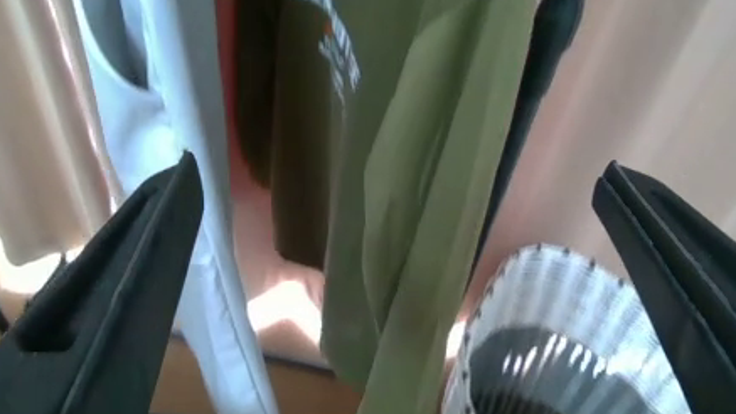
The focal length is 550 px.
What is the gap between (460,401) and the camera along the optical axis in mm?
602

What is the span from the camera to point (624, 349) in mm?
794

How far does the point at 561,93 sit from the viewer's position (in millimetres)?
819

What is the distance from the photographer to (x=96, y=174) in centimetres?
90.4

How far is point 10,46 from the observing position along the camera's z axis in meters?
0.72

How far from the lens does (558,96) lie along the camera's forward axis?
824 millimetres

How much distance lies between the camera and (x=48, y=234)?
3.484 feet

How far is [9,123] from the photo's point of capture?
0.83 meters
